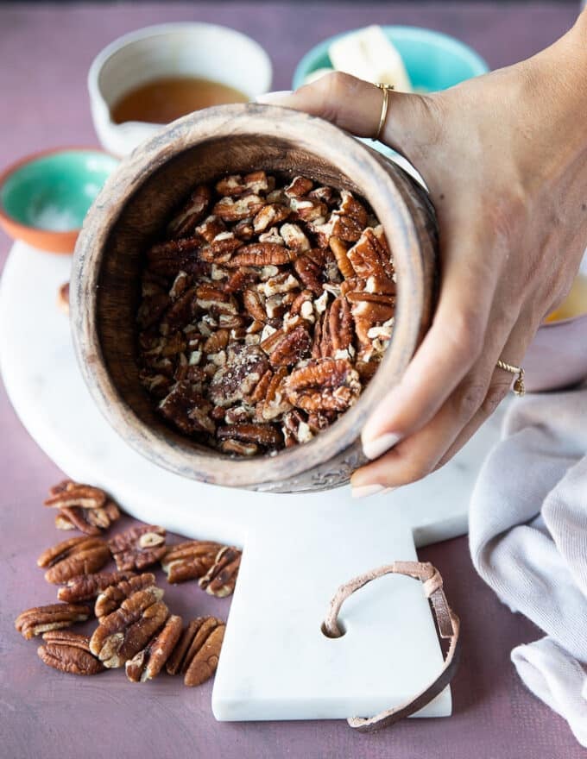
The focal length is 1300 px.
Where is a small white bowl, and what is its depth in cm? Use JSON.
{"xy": [169, 62], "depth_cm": 68.7}
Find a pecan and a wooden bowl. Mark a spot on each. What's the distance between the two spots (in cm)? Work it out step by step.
Pecan: pixel (129, 627), depth ≈ 49.5 cm
Wooden bowl: pixel (146, 217), depth ≈ 47.2 cm
Gap across the image ≈ 15.3 cm
Depth gap = 49.5 − 47.2 = 2.3 cm
Distance = √(gap across the image² + depth gap²) = √(15.3² + 2.3²) = 15.5 cm
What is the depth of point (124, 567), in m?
0.515
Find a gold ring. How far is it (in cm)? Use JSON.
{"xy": [383, 107], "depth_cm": 45.3}
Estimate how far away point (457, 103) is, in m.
0.456
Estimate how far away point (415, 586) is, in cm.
49.7
